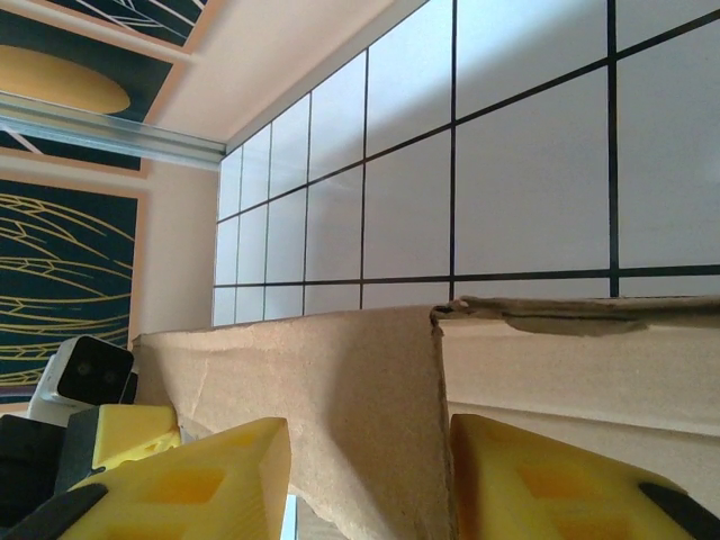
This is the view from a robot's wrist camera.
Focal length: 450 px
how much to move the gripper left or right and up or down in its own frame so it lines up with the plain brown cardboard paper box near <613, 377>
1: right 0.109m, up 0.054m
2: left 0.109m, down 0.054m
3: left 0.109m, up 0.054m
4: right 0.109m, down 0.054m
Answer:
4
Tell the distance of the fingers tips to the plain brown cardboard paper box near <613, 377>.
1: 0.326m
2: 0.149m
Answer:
2
